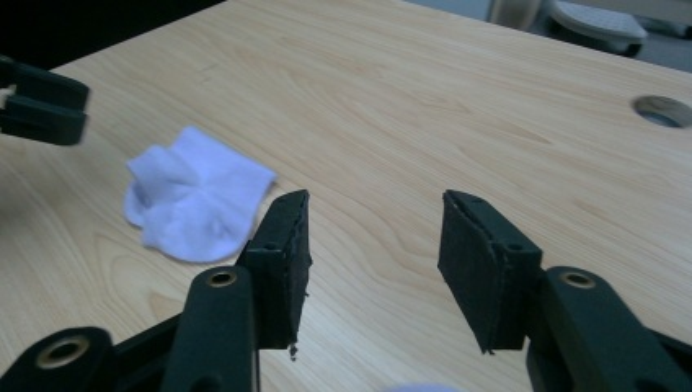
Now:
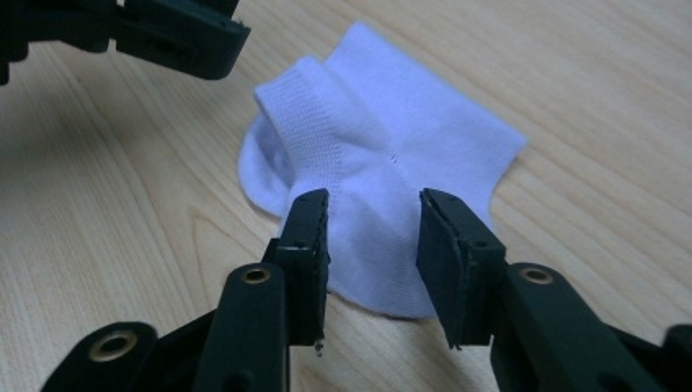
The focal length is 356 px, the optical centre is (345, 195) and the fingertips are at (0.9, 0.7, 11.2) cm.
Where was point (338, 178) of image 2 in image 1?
[174, 202]
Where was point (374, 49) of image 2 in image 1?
[197, 138]
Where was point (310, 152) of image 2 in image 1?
[158, 190]
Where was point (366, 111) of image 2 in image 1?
[187, 168]
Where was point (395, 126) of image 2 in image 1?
[204, 174]
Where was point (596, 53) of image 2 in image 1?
[330, 129]
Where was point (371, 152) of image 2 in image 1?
[189, 187]
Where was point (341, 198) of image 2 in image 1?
[176, 211]
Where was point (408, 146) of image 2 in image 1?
[209, 182]
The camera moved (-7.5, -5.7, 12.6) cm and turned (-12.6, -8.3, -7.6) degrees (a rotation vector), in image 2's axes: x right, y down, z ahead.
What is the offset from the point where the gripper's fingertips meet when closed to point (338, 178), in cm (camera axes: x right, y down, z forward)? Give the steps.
Same point in image 1: (174, 202)
Lens distortion: small
With the camera's turn undone = (174, 202) rotated by (12.6, 8.3, 7.6) degrees = (236, 106)
Parallax in x = 236 − 338 = -102 px
Pixels from centre = 236 − 345 = -109 px
Depth = (focal length × move right − pixels from centre × move ahead) / parallax = (356 × (-7.5) − (-109) × 12.6) / (-102) = (-2670 − (-1373.4)) / (-102) = -1296.6 / (-102) = 12.7 cm
Right of the camera = (x − centre x) × depth / focal length = (338 − 345) × 12.7 / 356 = -0.2 cm
Down from the camera = (y − centre y) × depth / focal length = (178 − 195) × 12.7 / 356 = -0.6 cm
From the fingertips = (right, down, depth) − fingertips = (-0.2, -0.6, 12.7) − (0.9, 0.7, 11.2) = (-1.1, -1.3, 1.5) cm
Between the fingers? no
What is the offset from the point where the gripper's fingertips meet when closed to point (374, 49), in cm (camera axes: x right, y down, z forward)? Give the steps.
Same point in image 1: (197, 138)
Lens distortion: small
With the camera's turn undone = (197, 138) rotated by (12.6, 8.3, 7.6) degrees = (261, 42)
Parallax in x = 261 − 374 = -113 px
Pixels from centre = 261 − 345 = -84 px
Depth = (focal length × move right − pixels from centre × move ahead) / parallax = (356 × (-7.5) − (-84) × 12.6) / (-113) = (-2670 − (-1058.4)) / (-113) = -1611.6 / (-113) = 14.3 cm
Right of the camera = (x − centre x) × depth / focal length = (374 − 345) × 14.3 / 356 = 1.2 cm
Down from the camera = (y − centre y) × depth / focal length = (49 − 195) × 14.3 / 356 = -5.9 cm
From the fingertips = (right, down, depth) − fingertips = (1.2, -5.9, 14.3) − (0.9, 0.7, 11.2) = (0.3, -6.6, 3.1) cm
Between the fingers? no
